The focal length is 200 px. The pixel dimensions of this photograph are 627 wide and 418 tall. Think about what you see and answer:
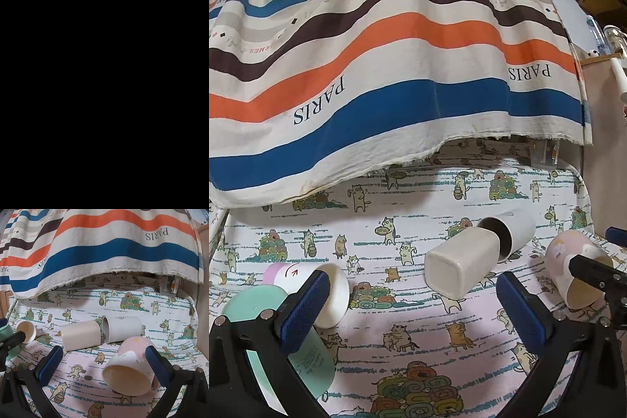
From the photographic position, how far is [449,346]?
0.165 metres

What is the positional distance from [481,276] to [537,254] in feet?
0.538

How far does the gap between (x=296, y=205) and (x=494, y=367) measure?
39.6 centimetres

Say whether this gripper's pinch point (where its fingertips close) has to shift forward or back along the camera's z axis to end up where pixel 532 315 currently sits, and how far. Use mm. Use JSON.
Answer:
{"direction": "back", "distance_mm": 64}

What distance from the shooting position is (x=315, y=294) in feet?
0.286

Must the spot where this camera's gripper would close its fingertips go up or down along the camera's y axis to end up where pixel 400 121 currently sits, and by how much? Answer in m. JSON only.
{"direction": "up", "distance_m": 0.154}

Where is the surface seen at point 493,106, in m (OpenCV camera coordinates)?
(0.133, -0.179, 0.291)

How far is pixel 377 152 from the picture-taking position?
0.815 feet

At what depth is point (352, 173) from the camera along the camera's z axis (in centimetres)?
25.6

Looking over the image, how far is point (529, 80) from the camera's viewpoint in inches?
13.45

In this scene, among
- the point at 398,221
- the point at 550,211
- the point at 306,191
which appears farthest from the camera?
the point at 550,211

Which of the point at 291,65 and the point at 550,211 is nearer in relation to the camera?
the point at 291,65

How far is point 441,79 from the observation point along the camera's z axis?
289mm

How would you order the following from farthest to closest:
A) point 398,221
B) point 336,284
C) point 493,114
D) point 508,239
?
point 398,221
point 508,239
point 493,114
point 336,284

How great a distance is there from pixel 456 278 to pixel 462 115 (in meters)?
0.273

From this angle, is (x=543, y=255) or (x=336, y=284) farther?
(x=543, y=255)

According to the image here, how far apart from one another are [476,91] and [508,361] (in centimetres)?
38.9

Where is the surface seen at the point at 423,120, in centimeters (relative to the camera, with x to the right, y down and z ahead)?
(0.8, -12.2, 25.1)

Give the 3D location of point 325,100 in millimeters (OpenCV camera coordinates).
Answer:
(-148, -178, 261)

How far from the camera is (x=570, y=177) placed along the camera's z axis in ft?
1.399

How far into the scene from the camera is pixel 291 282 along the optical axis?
0.556 ft

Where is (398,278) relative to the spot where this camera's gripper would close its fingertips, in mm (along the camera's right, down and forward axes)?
(-26, 70, 163)

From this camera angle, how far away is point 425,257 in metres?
0.251

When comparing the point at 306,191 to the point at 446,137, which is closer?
the point at 306,191

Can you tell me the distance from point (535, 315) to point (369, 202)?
1.073ft

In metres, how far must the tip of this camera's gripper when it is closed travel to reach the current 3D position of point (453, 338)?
0.117

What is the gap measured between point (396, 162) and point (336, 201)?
15.8 cm
